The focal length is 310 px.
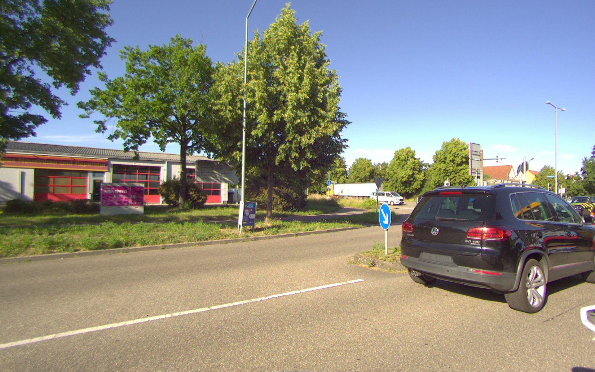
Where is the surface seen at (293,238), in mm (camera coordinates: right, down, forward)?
(-223, 1708, 10765)

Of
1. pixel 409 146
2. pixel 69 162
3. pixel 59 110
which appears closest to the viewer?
pixel 59 110

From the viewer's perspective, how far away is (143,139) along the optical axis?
20951 mm

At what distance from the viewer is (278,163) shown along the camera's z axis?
14.3 m

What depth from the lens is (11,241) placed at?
768cm

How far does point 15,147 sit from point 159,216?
16.8m

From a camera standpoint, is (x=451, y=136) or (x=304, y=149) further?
(x=451, y=136)

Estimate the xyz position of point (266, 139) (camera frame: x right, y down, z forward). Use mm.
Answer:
(-1597, -2306, 14869)

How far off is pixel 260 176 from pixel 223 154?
43.1 ft

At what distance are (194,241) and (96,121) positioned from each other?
37.9ft

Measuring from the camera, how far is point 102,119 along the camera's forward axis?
54.9 ft

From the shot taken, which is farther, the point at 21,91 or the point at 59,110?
the point at 59,110

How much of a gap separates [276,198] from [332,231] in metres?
9.14

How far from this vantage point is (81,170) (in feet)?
85.2

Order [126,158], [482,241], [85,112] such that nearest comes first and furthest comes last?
[482,241], [85,112], [126,158]

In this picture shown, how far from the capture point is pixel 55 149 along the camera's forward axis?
2477cm

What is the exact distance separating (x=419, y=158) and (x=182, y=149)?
2842 inches

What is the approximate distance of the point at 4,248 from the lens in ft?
24.7

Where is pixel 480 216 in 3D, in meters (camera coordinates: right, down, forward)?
(2.34, 0.35, 3.94)

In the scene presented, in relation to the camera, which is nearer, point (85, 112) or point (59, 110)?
point (59, 110)

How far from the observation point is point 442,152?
61878 mm

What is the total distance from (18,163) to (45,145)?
179 inches

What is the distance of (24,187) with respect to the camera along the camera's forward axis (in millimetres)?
23810
